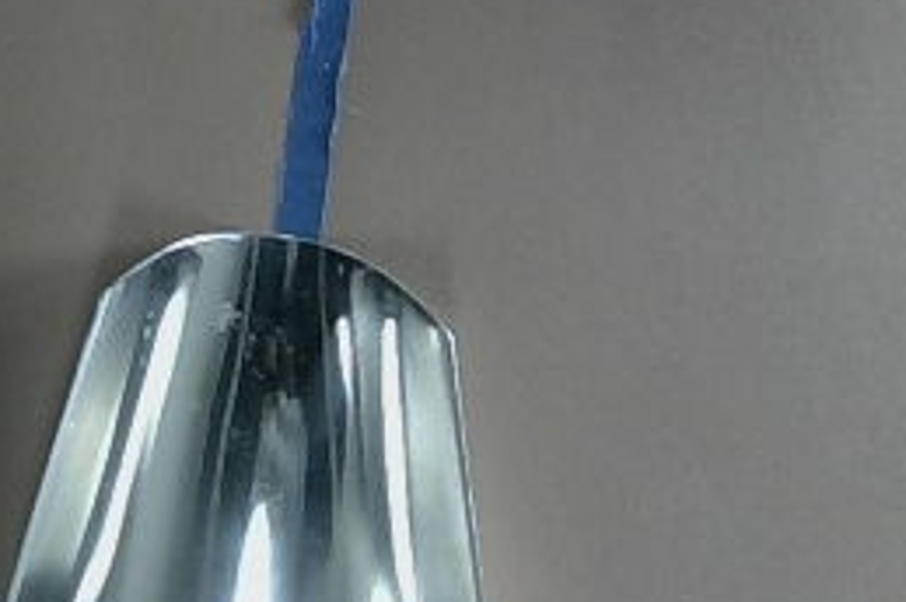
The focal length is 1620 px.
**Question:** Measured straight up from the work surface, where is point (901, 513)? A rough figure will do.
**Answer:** about 0 cm

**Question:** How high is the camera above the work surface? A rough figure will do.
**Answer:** about 33 cm

